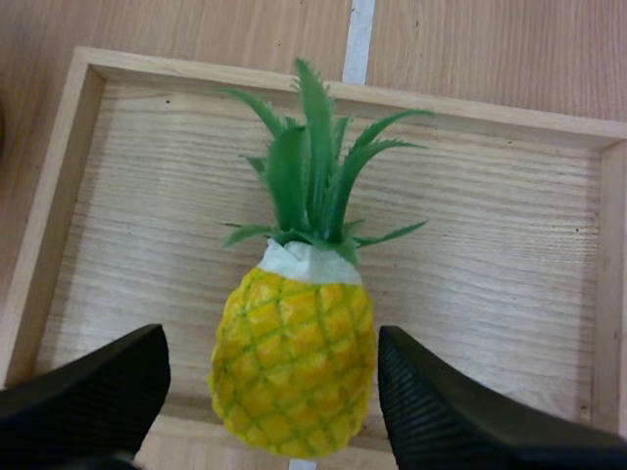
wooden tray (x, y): (59, 196)
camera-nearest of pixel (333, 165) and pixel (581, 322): pixel (333, 165)
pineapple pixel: (295, 376)
